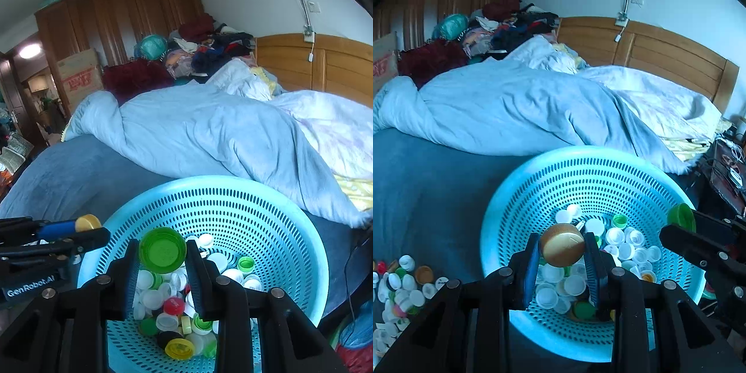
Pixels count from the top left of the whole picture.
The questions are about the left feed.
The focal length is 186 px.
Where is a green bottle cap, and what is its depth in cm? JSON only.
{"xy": [162, 250], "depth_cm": 11.3}
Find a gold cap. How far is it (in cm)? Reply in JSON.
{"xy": [87, 222], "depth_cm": 16.8}
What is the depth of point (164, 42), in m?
1.349
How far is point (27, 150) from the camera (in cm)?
166.4
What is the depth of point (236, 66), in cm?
100.8
